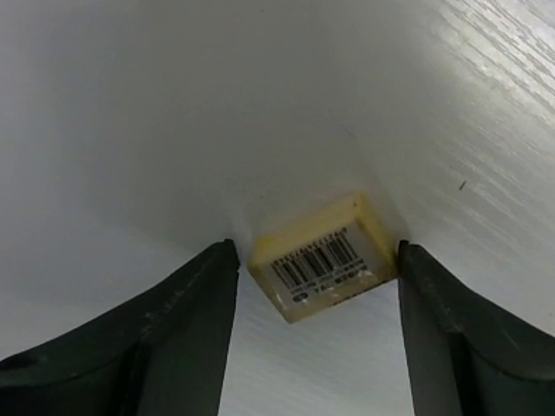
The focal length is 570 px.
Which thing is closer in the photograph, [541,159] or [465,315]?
[465,315]

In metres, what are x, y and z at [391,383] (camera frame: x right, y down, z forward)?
(0.035, 0.054, 0.172)

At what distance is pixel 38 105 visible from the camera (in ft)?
0.458

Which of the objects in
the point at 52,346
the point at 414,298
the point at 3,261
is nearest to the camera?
the point at 52,346

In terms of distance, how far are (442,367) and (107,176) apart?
0.097m

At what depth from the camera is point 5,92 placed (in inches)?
5.47

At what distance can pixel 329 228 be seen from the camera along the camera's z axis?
0.453 ft

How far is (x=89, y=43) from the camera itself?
13.1 centimetres

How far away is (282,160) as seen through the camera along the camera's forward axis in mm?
140

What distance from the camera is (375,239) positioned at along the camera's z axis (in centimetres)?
13.8

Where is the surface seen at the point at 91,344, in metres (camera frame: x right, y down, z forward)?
(-0.027, 0.020, 0.087)

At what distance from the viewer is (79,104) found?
0.138m

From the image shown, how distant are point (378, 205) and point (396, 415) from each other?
7.6 cm

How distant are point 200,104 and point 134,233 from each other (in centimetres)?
4.1

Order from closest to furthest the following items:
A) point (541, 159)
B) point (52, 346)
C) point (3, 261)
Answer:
point (52, 346)
point (541, 159)
point (3, 261)

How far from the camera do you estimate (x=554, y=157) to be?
5.24 inches

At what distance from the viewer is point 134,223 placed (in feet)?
0.501

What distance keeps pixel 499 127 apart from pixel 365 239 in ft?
0.139

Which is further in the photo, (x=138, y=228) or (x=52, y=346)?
(x=138, y=228)

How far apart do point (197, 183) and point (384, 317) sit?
6.5 cm

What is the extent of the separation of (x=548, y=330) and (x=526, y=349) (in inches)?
3.72

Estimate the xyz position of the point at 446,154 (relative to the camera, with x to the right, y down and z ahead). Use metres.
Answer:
(0.042, -0.013, 0.135)

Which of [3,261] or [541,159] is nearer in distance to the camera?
[541,159]
